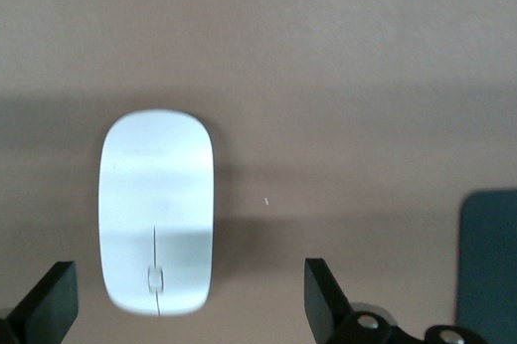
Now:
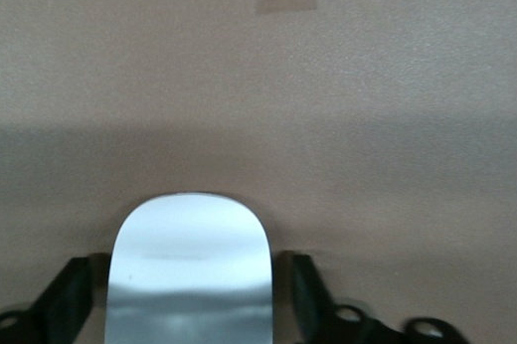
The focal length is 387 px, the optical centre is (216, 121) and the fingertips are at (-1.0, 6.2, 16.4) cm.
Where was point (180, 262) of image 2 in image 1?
[149, 158]
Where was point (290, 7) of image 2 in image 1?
out of view
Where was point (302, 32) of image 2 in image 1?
out of view
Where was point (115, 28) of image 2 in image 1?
out of view
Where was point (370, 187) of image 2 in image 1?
[293, 122]
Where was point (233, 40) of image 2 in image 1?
out of view
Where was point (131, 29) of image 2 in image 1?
out of view
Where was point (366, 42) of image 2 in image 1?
out of view
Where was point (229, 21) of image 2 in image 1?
out of view
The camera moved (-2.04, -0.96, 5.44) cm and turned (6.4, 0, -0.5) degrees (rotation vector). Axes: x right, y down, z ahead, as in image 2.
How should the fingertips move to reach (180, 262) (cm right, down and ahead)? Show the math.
Match in image 1: (149, 158)
Lens distortion: small
With the camera's turn undone = (149, 158) rotated by (-6.4, 0, 0.5) degrees = (147, 202)
Disparity in y = 202 - 262 = -60 px
Pixels from centre = 202 - 121 = 81 px
Depth = (focal length * move down - pixels from centre * move ahead) / disparity = (387 * (-0.96) - 81 * 5.44) / (-60) = (-371.52 - 440.64) / (-60) = -812.16 / (-60) = 13.5 cm
Right of the camera = (x - centre x) * depth / focal length = (180 - 216) * 13.5 / 387 = -1.3 cm
Down from the camera = (y - centre y) * depth / focal length = (262 - 121) * 13.5 / 387 = 4.9 cm
Offset = (right, down, depth) - fingertips = (-1.3, 4.9, 13.5) - (-1.0, 6.2, 16.4) = (-0.3, -1.3, -2.9) cm
Between the fingers? maybe
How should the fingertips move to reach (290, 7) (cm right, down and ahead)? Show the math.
Match in image 1: out of view, so can't triangulate
Depth: about 14.6 cm
Right of the camera = (x - centre x) * depth / focal length = (290 - 216) * 14.6 / 387 = 2.8 cm
Down from the camera = (y - centre y) * depth / focal length = (7 - 121) * 14.6 / 387 = -4.3 cm
Offset = (right, down, depth) - fingertips = (2.8, -4.3, 14.6) - (-1.0, 6.2, 16.4) = (3.8, -10.5, -1.8) cm
Between the fingers? no
